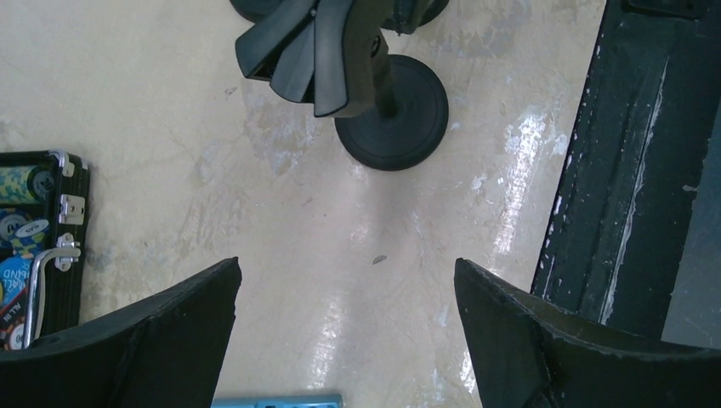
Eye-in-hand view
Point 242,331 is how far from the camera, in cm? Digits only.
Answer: 35.7
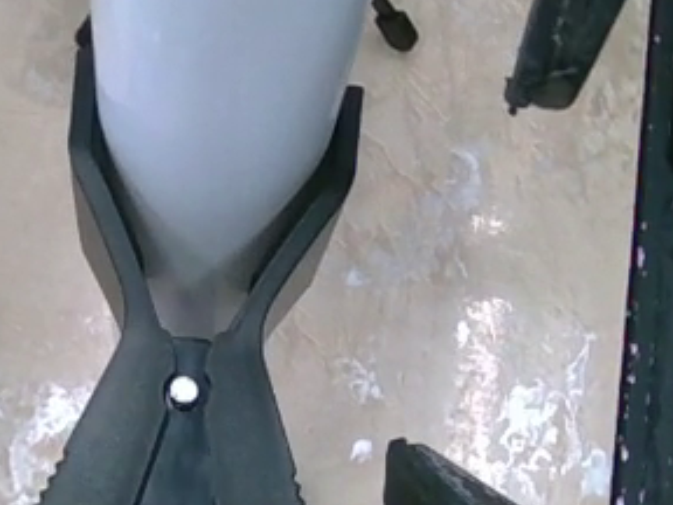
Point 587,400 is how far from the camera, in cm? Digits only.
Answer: 46.1
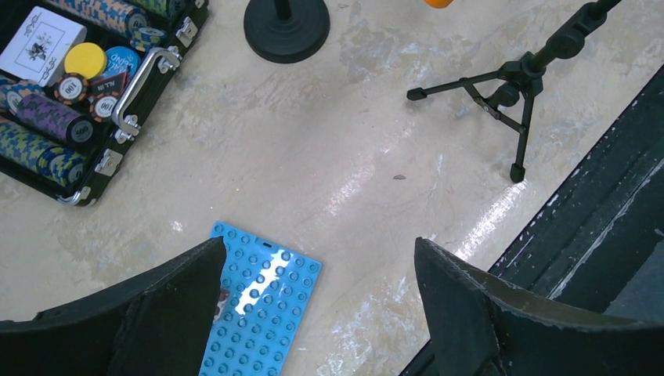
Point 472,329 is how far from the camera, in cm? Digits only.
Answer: 8.6
